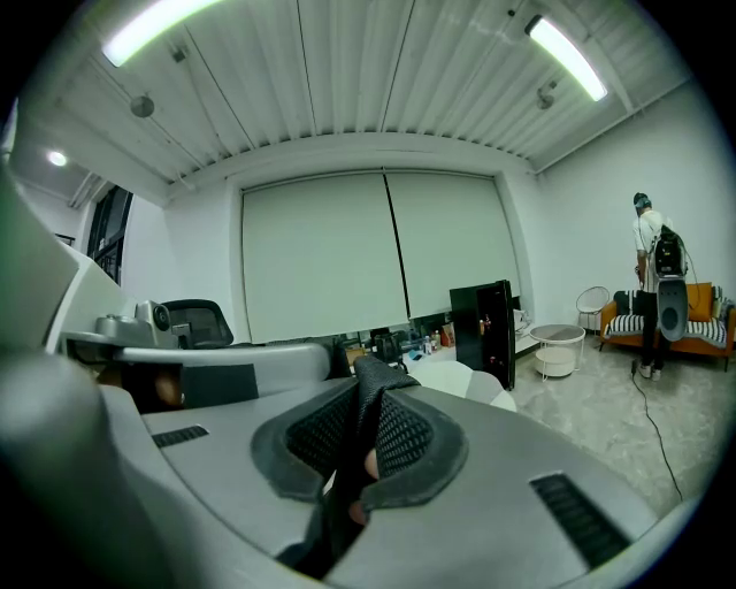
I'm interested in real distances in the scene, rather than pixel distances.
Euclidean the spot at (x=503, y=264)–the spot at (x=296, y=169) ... 2.79 meters.
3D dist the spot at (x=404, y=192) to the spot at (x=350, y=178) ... 0.65 meters.
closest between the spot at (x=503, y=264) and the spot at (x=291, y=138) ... The spot at (x=291, y=138).
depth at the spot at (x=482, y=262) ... 1.91 meters.
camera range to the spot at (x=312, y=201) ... 1.76 meters.
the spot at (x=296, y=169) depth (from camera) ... 1.63 meters.
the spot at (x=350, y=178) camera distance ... 1.81 meters.
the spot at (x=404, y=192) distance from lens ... 1.86 meters.
